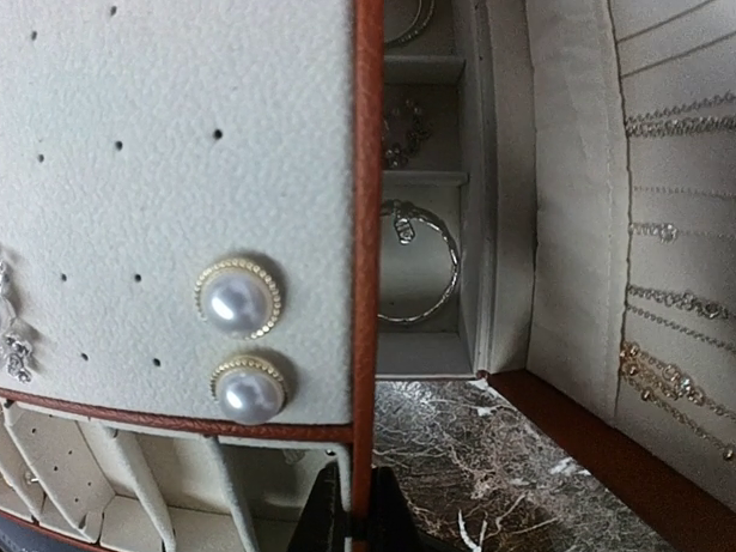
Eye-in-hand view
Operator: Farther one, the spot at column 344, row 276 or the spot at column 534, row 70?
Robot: the spot at column 534, row 70
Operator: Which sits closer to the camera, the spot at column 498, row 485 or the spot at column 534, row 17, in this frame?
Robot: the spot at column 534, row 17
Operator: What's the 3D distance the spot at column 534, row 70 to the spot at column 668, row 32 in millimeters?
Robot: 66 millimeters
